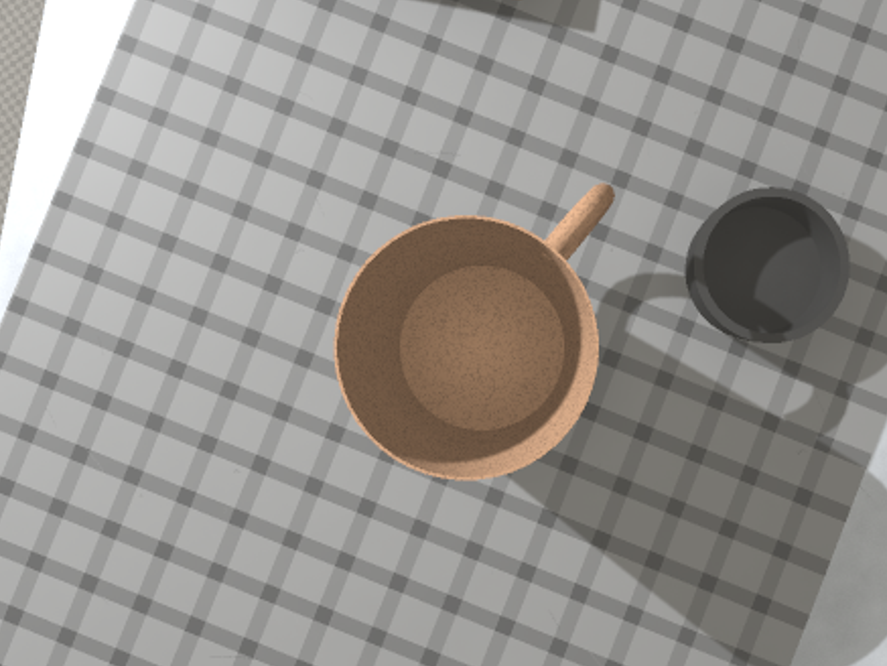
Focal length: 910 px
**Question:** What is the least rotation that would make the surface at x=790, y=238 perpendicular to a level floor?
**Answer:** 90°

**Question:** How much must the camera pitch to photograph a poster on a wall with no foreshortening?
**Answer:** 85°

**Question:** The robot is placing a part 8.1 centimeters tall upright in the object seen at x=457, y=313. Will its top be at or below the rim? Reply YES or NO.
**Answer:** YES

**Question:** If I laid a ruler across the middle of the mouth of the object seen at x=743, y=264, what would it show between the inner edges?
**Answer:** 6.6 centimeters

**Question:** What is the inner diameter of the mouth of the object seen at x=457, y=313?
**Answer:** 9.5 centimeters

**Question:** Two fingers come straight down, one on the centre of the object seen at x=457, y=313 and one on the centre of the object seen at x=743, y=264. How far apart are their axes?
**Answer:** 14.5 centimeters

